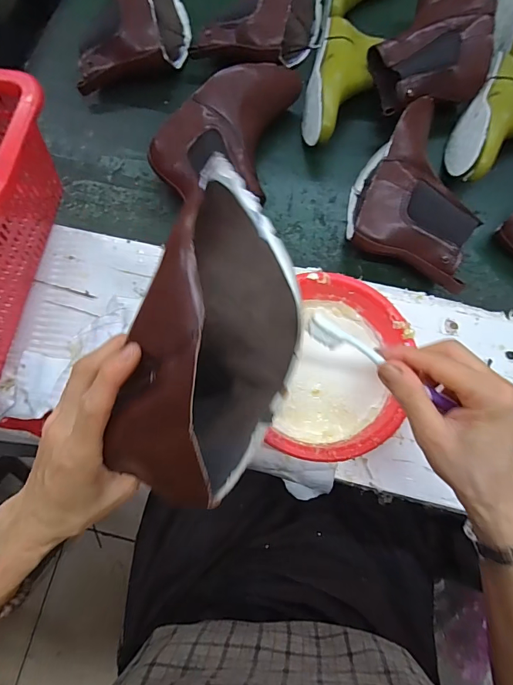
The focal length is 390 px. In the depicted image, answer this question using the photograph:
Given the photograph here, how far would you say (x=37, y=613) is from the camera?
1.06m

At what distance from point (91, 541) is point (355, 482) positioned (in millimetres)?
968

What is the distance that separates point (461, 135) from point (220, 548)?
0.64m

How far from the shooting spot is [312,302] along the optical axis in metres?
0.47

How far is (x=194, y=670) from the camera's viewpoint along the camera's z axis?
25.3cm

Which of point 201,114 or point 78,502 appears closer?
point 78,502

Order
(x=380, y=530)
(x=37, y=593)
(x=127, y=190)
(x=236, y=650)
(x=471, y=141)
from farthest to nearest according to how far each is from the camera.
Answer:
(x=37, y=593) > (x=127, y=190) > (x=471, y=141) > (x=380, y=530) > (x=236, y=650)

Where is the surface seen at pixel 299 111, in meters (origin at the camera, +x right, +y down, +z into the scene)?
(0.067, -0.360, 0.617)

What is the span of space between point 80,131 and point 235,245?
47.9cm

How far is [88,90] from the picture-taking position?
0.62 meters

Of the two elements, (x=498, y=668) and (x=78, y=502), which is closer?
(x=78, y=502)

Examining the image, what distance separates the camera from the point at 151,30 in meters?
0.58

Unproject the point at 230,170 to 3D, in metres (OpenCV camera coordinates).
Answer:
(-0.020, -0.134, 0.306)

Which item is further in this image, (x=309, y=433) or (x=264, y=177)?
(x=264, y=177)

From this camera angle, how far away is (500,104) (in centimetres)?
53.9

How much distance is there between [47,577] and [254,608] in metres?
1.00

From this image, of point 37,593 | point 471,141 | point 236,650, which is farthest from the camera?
point 37,593

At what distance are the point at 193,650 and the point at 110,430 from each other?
0.16m

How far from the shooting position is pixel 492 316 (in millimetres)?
491

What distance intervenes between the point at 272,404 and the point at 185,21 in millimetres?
730

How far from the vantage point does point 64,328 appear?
0.50 metres

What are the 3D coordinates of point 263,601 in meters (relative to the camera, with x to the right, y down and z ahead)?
(0.006, 0.246, 0.375)

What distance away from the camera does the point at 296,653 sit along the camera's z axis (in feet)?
0.91
